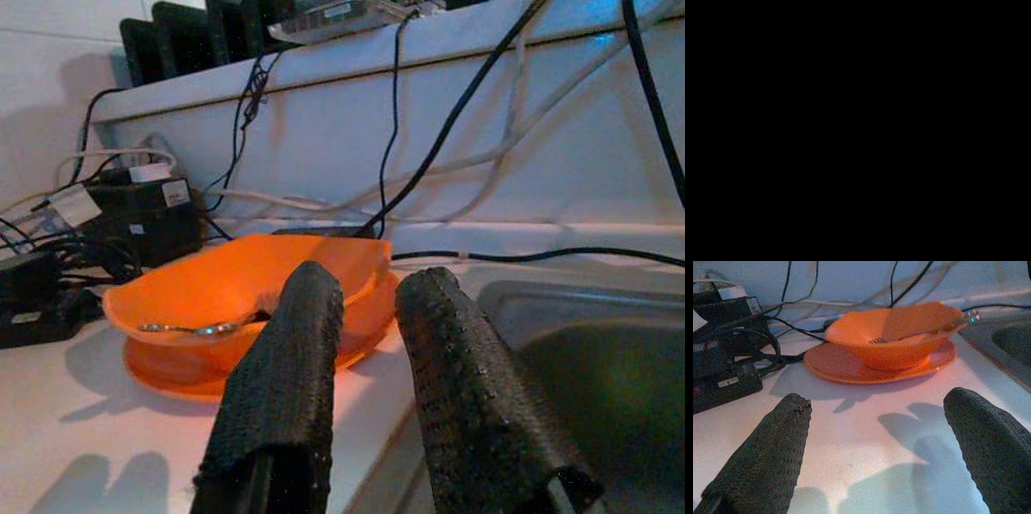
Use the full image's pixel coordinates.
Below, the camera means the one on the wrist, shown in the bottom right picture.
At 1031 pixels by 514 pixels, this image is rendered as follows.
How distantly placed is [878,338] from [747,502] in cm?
31.8

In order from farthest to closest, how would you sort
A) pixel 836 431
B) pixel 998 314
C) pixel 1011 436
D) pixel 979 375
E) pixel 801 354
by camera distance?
pixel 998 314, pixel 801 354, pixel 979 375, pixel 836 431, pixel 1011 436

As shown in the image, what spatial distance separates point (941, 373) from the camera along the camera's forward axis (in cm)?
27.3

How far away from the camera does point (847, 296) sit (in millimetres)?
472

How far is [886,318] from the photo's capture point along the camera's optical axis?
0.361 meters

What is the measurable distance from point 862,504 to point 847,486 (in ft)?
0.059

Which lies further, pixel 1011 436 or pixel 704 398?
pixel 704 398

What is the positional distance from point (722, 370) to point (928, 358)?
27.5cm

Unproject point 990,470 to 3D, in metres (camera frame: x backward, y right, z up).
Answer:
(-0.068, 0.041, -0.027)

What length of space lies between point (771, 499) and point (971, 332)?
16.03 inches

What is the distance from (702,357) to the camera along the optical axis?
251 mm

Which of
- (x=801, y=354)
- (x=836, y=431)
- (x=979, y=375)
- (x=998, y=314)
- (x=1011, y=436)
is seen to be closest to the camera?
(x=1011, y=436)

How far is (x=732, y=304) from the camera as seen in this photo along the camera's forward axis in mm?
411

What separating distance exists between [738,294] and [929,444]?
458mm

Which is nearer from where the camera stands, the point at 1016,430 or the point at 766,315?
the point at 1016,430

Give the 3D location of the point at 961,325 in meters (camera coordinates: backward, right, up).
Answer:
(-0.210, 0.096, 0.062)

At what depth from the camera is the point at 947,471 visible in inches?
5.93

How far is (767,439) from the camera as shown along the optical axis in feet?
0.218

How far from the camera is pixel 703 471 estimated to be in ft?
0.606

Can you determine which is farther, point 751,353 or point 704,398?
point 751,353

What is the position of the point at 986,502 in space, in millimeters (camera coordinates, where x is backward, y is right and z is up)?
(-71, 41, -39)

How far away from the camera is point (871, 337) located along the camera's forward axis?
346mm

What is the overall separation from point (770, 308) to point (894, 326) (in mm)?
311
